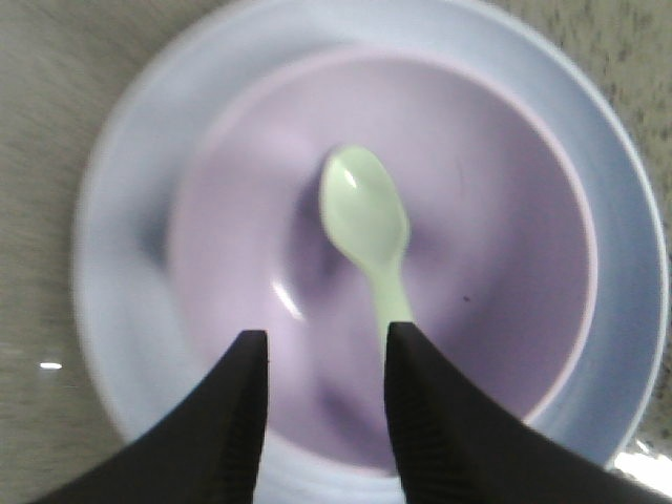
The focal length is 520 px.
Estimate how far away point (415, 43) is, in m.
0.205
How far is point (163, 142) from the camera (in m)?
0.219
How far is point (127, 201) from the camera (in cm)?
21.8
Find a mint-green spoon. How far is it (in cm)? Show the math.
Pixel: (364, 221)
Edge pixels: (347, 258), (410, 230)
Apparent span = √((410 - 347)² + (258 - 230)²) = 69 px
Physical span ≈ 2.7 cm
Distance from the camera = focal length × physical span / apparent span = 520 × 2.7 / 69 = 20.3 cm
